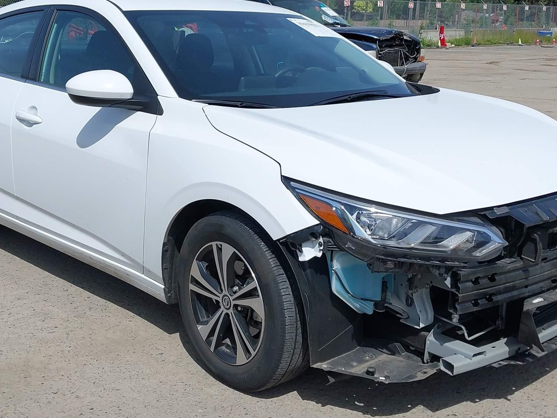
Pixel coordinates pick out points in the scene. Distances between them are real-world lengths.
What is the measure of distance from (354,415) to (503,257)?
915mm

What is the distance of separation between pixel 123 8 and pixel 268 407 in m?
2.27

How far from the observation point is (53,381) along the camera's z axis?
351 cm

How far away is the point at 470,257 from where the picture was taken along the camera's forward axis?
2.85 meters

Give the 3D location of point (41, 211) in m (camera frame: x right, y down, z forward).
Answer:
(-1.37, 0.01, 4.36)

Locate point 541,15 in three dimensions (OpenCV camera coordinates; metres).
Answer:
(18.21, -13.47, 53.11)

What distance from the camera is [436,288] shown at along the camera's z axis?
121 inches

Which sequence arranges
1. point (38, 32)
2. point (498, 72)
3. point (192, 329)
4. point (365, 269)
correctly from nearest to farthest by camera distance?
point (365, 269) → point (192, 329) → point (38, 32) → point (498, 72)

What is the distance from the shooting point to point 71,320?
418 cm

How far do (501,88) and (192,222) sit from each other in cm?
1344

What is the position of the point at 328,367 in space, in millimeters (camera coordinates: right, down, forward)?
(195, 626, 3054)

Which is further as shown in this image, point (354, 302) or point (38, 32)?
point (38, 32)

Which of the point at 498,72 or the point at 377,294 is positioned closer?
the point at 377,294

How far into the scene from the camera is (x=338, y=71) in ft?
14.4

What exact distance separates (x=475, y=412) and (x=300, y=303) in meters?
0.92

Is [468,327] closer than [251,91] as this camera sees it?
Yes

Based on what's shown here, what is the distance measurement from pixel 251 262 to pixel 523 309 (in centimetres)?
110

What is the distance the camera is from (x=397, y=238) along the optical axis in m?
2.84

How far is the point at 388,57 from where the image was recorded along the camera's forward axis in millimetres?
14003

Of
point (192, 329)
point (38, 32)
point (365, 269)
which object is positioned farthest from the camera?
point (38, 32)

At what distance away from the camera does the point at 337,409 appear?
3323 millimetres

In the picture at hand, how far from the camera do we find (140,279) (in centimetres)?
380

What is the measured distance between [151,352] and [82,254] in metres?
0.72
